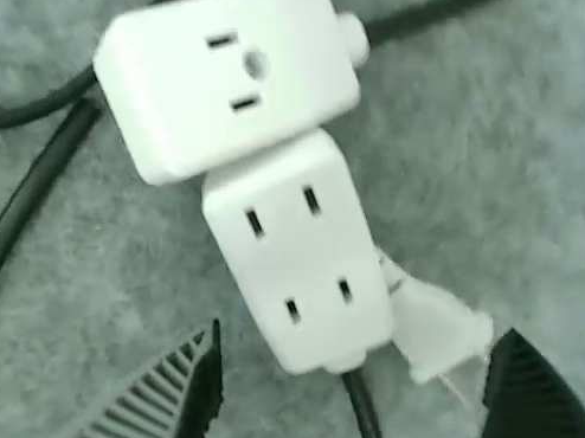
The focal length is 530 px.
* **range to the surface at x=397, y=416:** 150 mm.
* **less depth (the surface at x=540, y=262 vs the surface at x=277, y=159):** The surface at x=277, y=159.
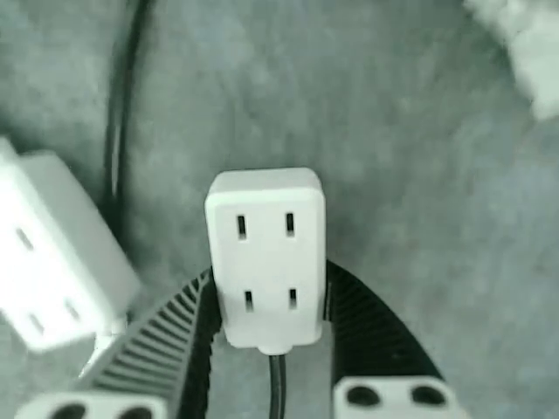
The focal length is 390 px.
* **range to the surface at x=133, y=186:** 115 mm.
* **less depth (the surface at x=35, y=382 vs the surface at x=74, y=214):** The surface at x=74, y=214.
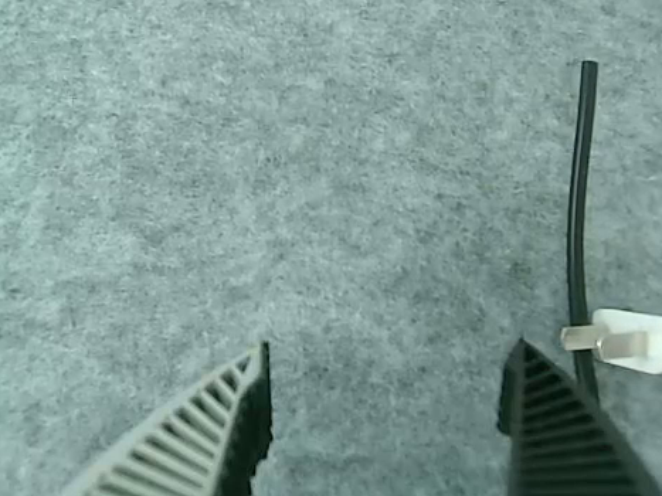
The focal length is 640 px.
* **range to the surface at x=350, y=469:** 161 mm.
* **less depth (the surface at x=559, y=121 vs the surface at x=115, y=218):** The surface at x=115, y=218.
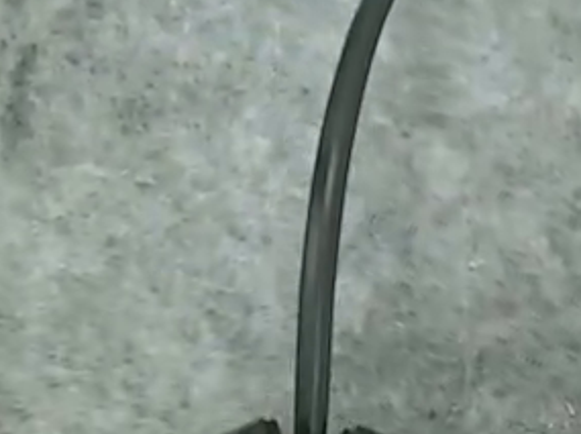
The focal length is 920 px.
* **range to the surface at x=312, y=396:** 133 mm.
